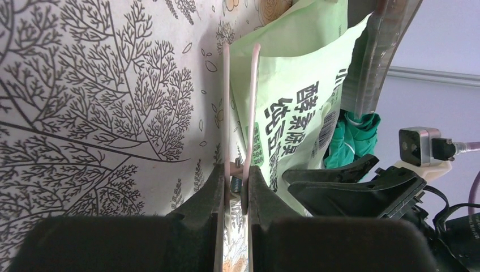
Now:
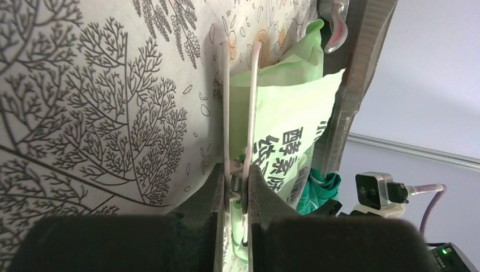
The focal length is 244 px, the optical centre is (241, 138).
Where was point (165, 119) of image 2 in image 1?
[168, 81]
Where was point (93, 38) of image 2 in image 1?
[74, 14]
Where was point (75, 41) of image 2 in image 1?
[57, 21]
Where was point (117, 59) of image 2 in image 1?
[104, 31]
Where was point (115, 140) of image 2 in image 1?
[120, 109]
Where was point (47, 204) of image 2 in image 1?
[72, 169]
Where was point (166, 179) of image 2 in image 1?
[179, 137]
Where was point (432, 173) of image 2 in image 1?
out of view
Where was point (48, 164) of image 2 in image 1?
[64, 136]
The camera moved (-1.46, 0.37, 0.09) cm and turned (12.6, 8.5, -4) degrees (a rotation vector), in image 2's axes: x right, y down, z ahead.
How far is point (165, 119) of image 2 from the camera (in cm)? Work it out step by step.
In image 1: (168, 81)
Lens distortion: small
With the camera's turn undone = (168, 81) rotated by (-12.6, -8.5, 4) degrees = (132, 128)
Shift in x = 132 − 165 = -33 px
Pixels from centre = 132 − 241 = -109 px
Depth = (focal length × move right − pixels from centre × move ahead) ÷ shift = (244 × (-1.46) − (-109) × 0.09) ÷ (-33) = (-356.24 − (-9.81)) ÷ (-33) = -346.43 ÷ (-33) = 10.5 cm
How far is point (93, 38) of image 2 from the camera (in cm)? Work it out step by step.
In image 1: (74, 14)
Lens distortion: small
With the camera's turn undone = (74, 14) rotated by (-12.6, -8.5, 4) degrees = (42, 53)
Shift in x = 42 − 93 = -51 px
Pixels from centre = 42 − 241 = -199 px
Depth = (focal length × move right − pixels from centre × move ahead) ÷ shift = (244 × (-1.46) − (-199) × 0.09) ÷ (-51) = (-356.24 − (-17.91)) ÷ (-51) = -338.33 ÷ (-51) = 6.6 cm
